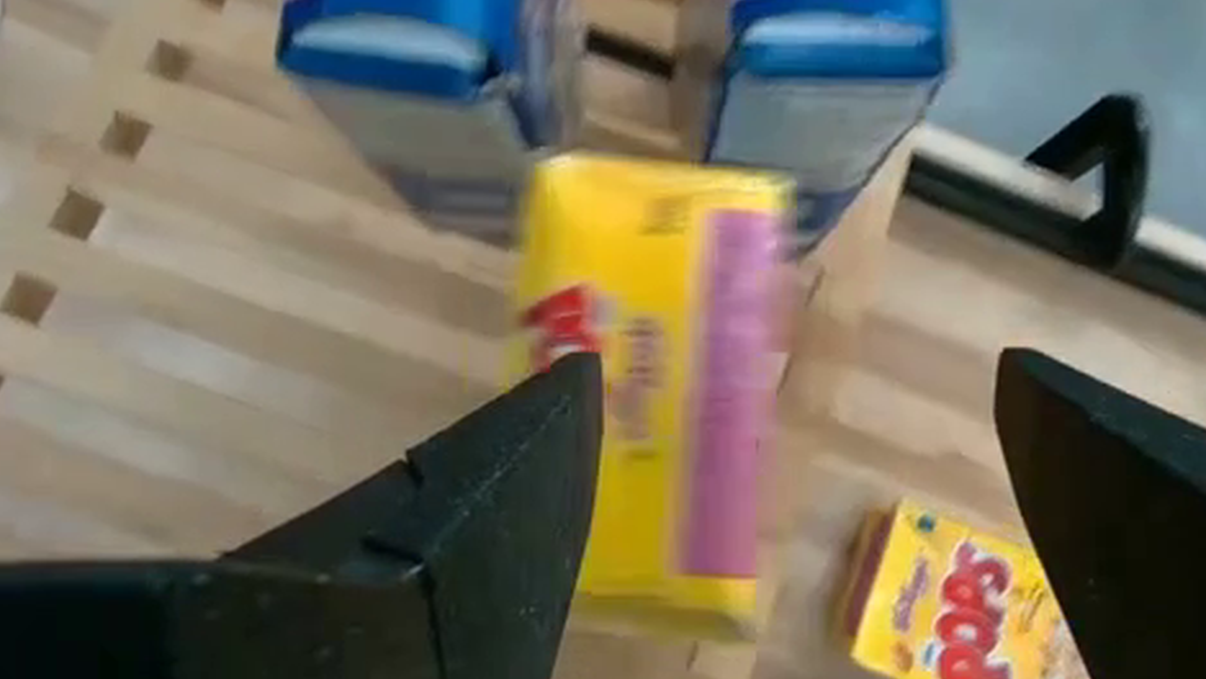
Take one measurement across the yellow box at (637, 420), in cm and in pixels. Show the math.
Actual size ≈ 6.6 cm
Opposite edges: (616, 615), (665, 162)
Size in the image = √((665 - 616)² + (615 - 162)²) = 456 px
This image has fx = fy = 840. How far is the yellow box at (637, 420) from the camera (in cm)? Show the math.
Distance from the camera = focal length · actual size / size in the image = 840 · 6.6 / 456 = 12.2 cm
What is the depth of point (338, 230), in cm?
24.8
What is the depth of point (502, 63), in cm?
14.0
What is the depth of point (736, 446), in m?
0.119
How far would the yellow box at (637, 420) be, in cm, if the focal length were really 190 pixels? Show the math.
Distance from the camera = focal length · actual size / size in the image = 190 · 6.6 / 456 = 2.8 cm
